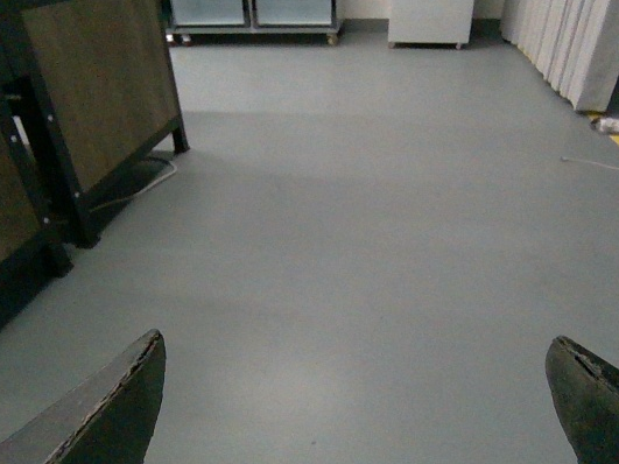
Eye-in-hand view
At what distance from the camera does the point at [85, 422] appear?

7.0cm.

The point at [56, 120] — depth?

108.7cm.

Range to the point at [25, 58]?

100.2cm.

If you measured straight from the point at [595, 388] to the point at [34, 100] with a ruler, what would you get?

120.2cm.

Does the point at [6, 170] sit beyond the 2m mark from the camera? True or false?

False.

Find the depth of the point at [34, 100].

103.5cm.

